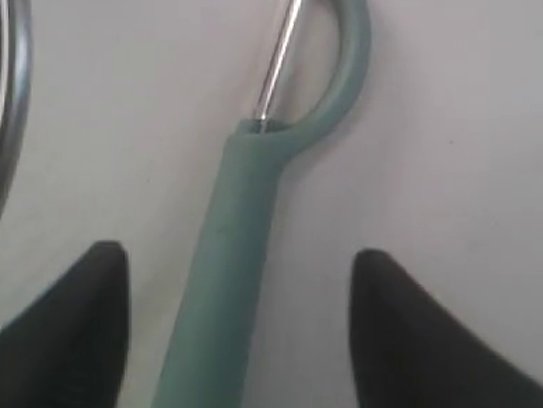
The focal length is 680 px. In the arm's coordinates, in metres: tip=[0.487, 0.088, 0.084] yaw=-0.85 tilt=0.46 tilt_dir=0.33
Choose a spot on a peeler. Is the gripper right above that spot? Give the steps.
Peeler: pixel (233, 262)
Going straight down, the gripper lands at: (193, 257)
Offset right in the image ≈ 0.009 m
Offset up in the image ≈ -0.002 m
Image right, in the arm's axes = (cos(yaw), sin(yaw)) = (cos(-0.85), sin(-0.85)) = (0.660, -0.751)
Image up, in the arm's axes = (-sin(yaw), cos(yaw)) = (0.751, 0.660)
Move = offset right × image right + offset up × image up = 0.009 × (0.660, -0.751) + (-0.002) × (0.751, 0.660) = (0.004, -0.008) m
New position = tip + move = (0.487, 0.088) + (0.004, -0.008) = (0.491, 0.080) m
Length of the move = √(0.004² + (-0.008)²) = 0.009 m
Lined up (within 0.02 m)? 0.009 < 0.02, so yes
